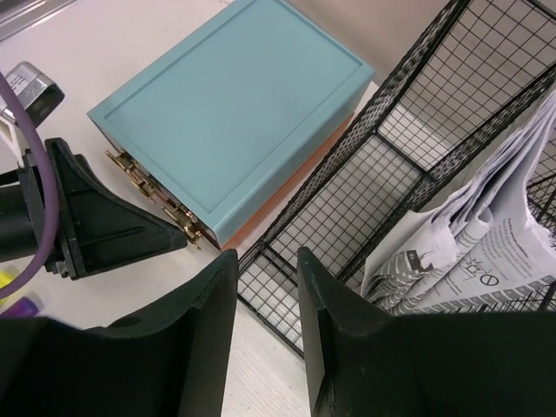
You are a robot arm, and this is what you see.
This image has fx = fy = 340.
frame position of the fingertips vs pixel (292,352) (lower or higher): higher
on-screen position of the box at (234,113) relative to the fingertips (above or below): above
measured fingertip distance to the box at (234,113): 20.6 cm
